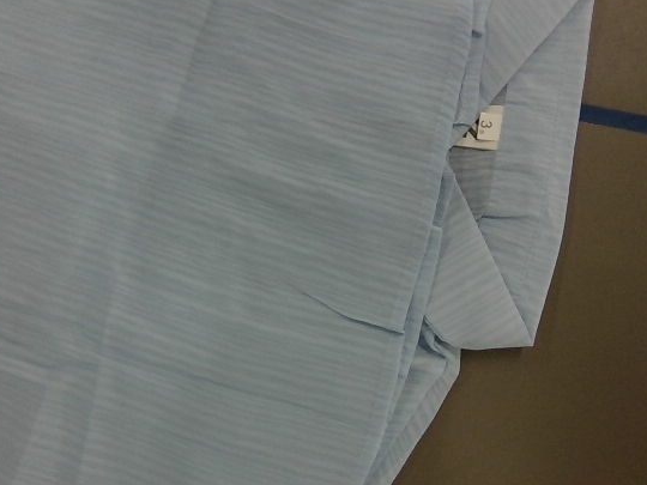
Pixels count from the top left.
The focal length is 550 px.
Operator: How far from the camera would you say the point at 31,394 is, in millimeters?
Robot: 303 millimeters
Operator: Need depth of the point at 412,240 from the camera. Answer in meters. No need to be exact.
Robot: 0.29 meters
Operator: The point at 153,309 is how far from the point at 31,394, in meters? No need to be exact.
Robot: 0.08 meters
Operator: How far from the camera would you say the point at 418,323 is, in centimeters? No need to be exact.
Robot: 29 centimeters
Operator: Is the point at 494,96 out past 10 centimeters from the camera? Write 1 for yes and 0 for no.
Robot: 1
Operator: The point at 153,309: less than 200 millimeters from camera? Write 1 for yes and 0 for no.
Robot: 0
